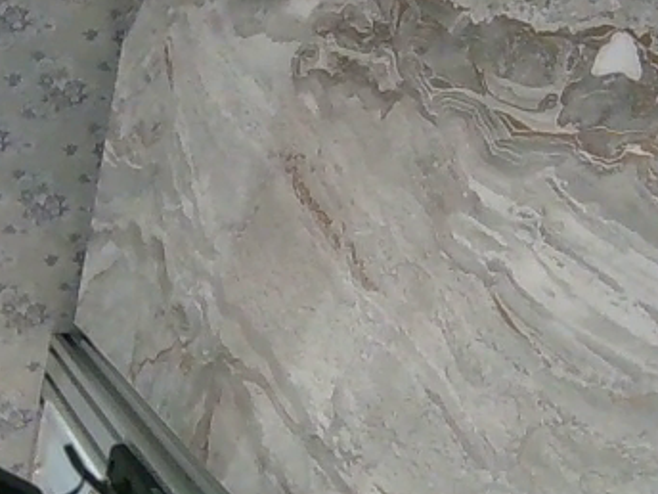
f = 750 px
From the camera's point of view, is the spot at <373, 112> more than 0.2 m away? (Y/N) Y.
